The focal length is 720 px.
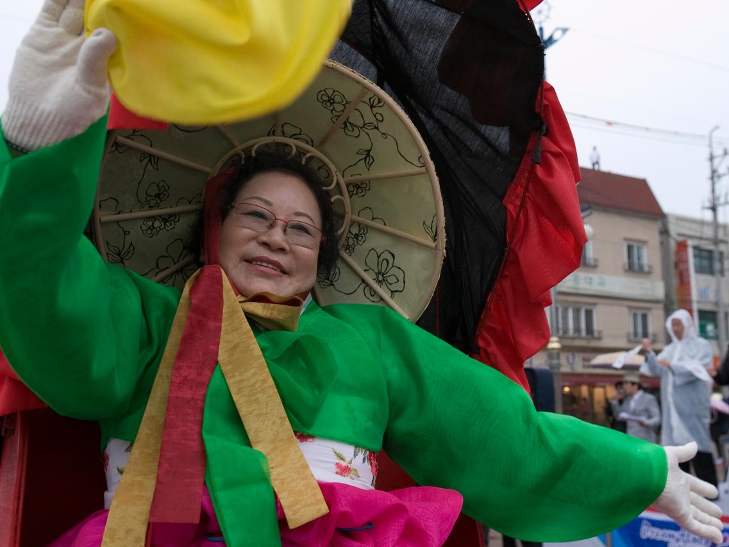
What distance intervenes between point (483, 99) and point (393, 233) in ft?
1.47

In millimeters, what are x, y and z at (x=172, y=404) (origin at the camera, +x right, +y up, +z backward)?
(-369, -251, -1376)

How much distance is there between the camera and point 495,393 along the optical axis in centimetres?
173

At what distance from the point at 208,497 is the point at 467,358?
2.45 ft

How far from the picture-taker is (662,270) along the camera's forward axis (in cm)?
2635

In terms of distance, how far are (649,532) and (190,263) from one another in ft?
8.50

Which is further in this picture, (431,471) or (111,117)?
(431,471)

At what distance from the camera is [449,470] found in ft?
5.60

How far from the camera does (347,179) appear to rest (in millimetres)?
2040

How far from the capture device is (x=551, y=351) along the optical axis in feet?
45.5

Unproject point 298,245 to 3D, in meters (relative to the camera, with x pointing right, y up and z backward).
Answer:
(-0.16, 0.07, -1.75)

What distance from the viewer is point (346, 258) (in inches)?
82.3

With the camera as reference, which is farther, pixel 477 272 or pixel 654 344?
pixel 654 344

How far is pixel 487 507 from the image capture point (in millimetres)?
1711

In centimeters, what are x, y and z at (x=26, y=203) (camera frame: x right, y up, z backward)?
(-47, 10, -99)

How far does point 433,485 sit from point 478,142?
2.87 ft

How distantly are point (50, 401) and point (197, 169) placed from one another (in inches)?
32.7

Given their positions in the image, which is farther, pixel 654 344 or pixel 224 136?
pixel 654 344

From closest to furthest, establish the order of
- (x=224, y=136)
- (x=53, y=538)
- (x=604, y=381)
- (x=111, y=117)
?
(x=111, y=117)
(x=53, y=538)
(x=224, y=136)
(x=604, y=381)

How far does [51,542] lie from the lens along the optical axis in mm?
1534

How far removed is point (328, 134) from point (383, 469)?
0.92 meters

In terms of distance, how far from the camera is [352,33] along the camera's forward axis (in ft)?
6.25

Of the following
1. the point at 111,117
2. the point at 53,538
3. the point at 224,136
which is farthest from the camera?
the point at 224,136
